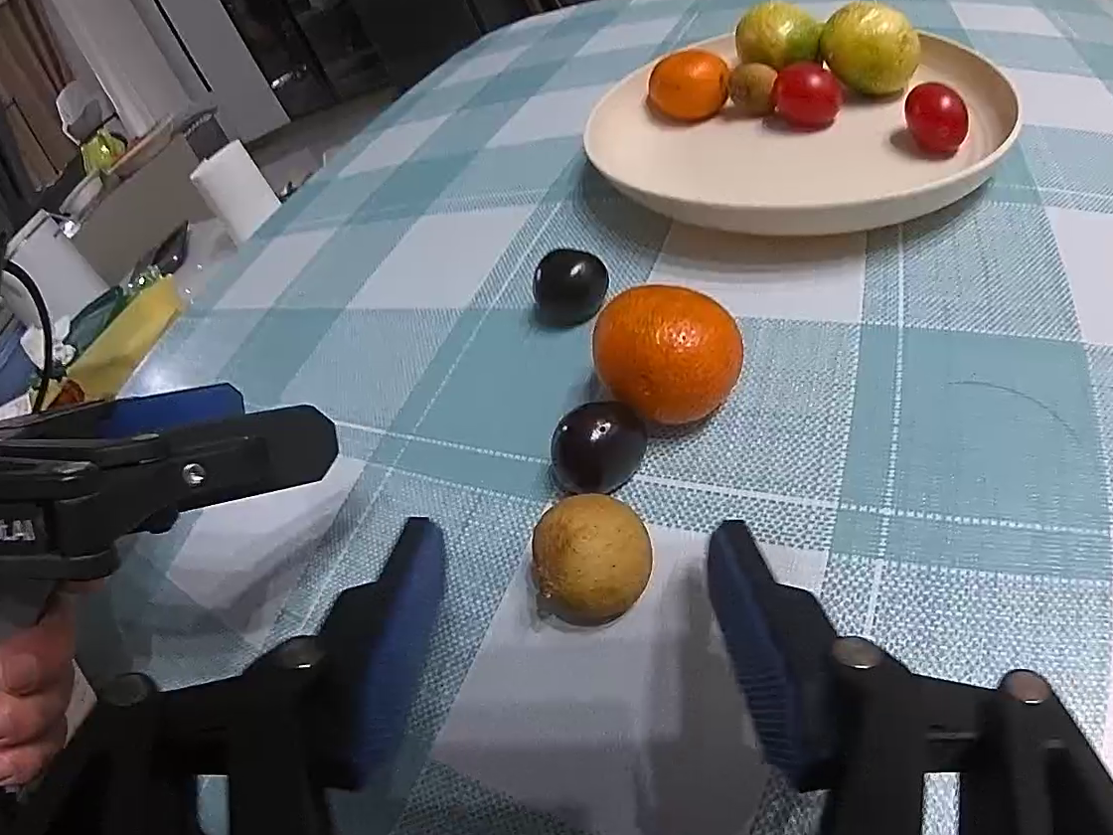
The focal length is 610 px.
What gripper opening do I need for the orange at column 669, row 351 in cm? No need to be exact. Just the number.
4
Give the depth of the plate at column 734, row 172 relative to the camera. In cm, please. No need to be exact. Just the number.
24
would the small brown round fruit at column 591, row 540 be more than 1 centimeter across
yes
